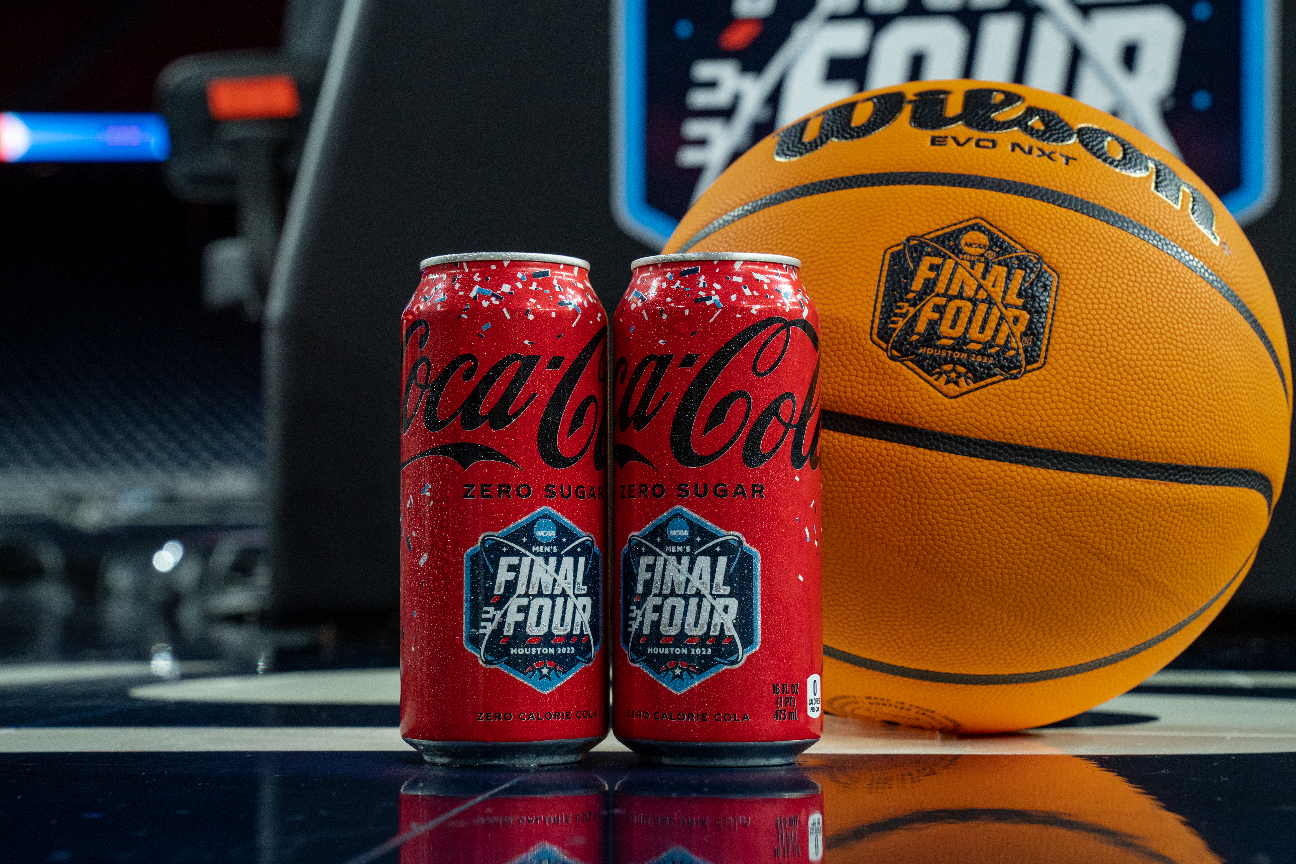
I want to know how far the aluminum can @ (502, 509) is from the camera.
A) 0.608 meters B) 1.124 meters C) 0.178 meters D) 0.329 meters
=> A
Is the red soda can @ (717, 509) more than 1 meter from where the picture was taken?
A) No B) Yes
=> A
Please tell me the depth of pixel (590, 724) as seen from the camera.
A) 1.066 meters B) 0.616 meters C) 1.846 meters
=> B
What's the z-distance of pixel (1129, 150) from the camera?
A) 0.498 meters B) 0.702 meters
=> B
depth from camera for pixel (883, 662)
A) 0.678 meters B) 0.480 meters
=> A
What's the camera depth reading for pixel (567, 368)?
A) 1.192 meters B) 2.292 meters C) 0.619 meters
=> C
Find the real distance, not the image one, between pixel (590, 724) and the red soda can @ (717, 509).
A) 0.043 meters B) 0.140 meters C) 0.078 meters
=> C
